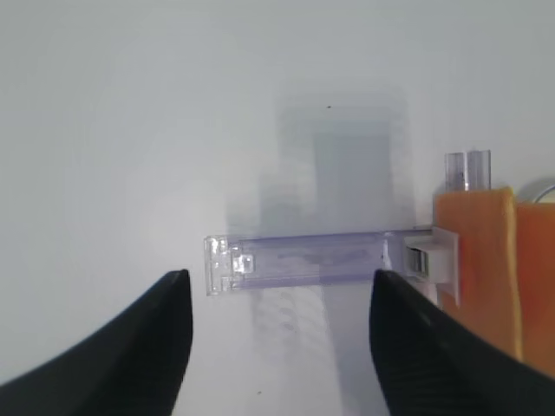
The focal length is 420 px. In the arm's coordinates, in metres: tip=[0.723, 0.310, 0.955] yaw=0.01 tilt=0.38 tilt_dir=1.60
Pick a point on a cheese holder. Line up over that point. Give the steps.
Cheese holder: pixel (303, 261)
Spot straight below the gripper: (280, 232)
Error right in the picture ≈ 0.016 m
Error up in the picture ≈ -0.020 m
Picture right, in the arm's axes = (cos(yaw), sin(yaw)) = (cos(0.01), sin(0.01)) = (1.000, 0.010)
Picture up, in the arm's axes = (-sin(yaw), cos(yaw)) = (-0.010, 1.000)
Move = error right × picture right + error up × picture up = 0.016 × (1.000, 0.010) + (-0.020) × (-0.010, 1.000) = (0.016, -0.020) m
New position = tip + move = (0.723, 0.310) + (0.016, -0.020) = (0.739, 0.290) m
Distance to move = √(0.016² + (-0.020)²) = 0.026 m
Lined up before the move (within 0.02 m)? 0.026 ≥ 0.02, so no
